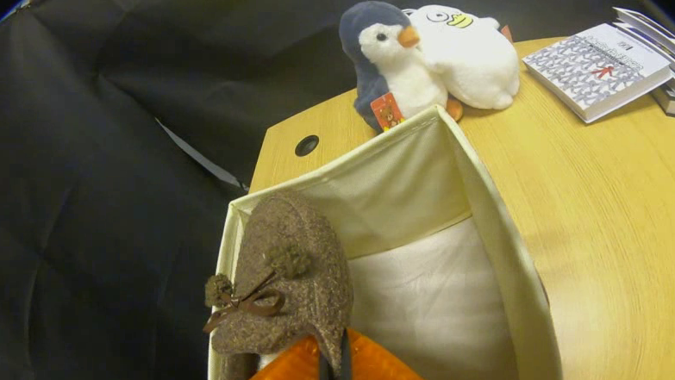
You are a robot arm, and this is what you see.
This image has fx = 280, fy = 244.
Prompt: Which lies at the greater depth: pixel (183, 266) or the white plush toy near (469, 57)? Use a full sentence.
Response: Between pixel (183, 266) and the white plush toy near (469, 57), the one lying at greater depth is pixel (183, 266).

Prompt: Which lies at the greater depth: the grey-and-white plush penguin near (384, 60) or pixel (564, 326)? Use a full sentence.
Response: Between the grey-and-white plush penguin near (384, 60) and pixel (564, 326), the one lying at greater depth is the grey-and-white plush penguin near (384, 60).

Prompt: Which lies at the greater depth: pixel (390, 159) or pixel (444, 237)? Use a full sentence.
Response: Between pixel (390, 159) and pixel (444, 237), the one lying at greater depth is pixel (444, 237).

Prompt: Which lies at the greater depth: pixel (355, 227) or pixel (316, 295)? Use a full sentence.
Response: Between pixel (355, 227) and pixel (316, 295), the one lying at greater depth is pixel (355, 227).

